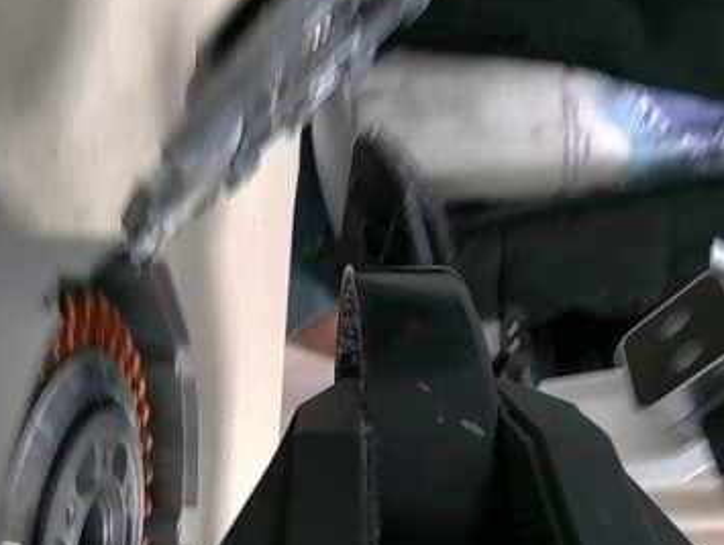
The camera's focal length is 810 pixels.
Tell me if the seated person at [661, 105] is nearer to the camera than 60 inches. Yes.
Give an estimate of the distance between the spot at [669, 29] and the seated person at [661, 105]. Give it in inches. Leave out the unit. 3.2
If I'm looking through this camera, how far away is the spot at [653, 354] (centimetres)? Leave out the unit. 24.9
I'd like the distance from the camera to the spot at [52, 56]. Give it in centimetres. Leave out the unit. 16.5
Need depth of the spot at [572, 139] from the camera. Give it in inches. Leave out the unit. 33.5
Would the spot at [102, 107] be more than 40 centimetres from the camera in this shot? No.
